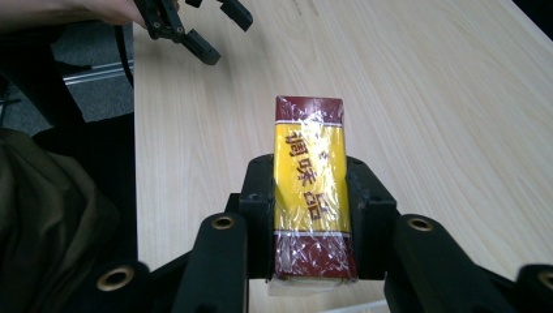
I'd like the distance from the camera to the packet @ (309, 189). It's about 88 millimetres away.
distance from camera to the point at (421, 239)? Close to 63 millimetres.
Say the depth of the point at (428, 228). I'd say 67 millimetres.
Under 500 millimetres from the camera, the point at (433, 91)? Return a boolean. true
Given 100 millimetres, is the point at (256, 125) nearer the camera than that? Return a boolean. false
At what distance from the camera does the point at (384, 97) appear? 371 millimetres or so.
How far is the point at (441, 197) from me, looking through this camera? About 308 millimetres from the camera.
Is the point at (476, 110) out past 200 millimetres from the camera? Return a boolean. true
